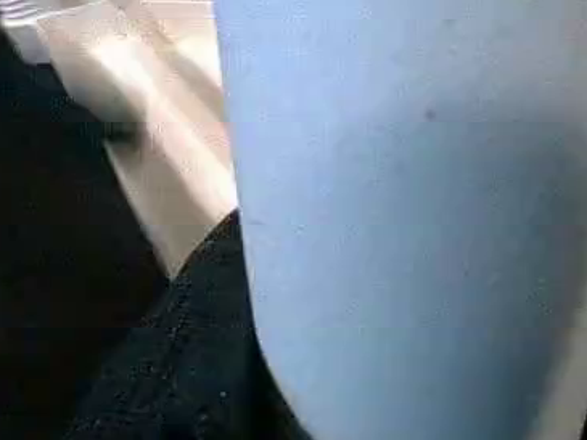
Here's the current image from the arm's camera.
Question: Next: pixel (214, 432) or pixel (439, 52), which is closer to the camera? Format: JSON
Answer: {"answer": "pixel (439, 52)"}

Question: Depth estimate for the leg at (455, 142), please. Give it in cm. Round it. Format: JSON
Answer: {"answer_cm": 5}

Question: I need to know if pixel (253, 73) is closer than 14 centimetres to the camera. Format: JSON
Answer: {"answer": true}

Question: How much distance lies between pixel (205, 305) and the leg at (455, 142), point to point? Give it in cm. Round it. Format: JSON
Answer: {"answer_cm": 4}

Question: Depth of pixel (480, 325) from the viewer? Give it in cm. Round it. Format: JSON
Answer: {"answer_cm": 6}

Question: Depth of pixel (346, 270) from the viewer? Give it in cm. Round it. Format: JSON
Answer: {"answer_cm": 6}

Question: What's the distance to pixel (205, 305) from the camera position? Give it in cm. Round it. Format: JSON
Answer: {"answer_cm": 8}

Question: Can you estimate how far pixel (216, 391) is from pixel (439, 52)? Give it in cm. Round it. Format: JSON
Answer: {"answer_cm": 5}

